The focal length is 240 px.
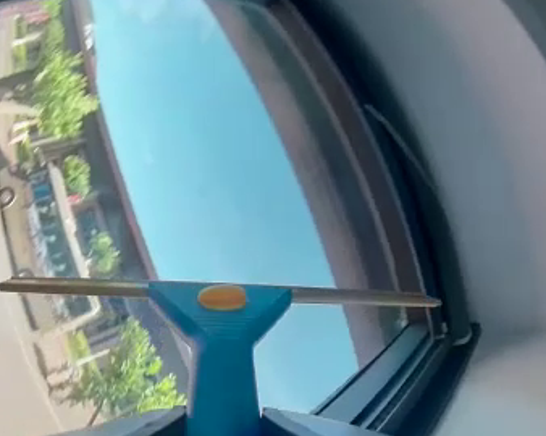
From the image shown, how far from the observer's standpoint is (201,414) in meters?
0.07

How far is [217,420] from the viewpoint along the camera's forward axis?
0.232ft

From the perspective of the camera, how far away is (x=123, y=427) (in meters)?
0.05

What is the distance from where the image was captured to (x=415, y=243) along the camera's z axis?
385 mm

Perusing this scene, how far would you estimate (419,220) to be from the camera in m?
0.39

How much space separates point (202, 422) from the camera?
0.07 metres

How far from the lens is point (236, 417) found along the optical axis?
0.243ft

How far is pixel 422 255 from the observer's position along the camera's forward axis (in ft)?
1.26
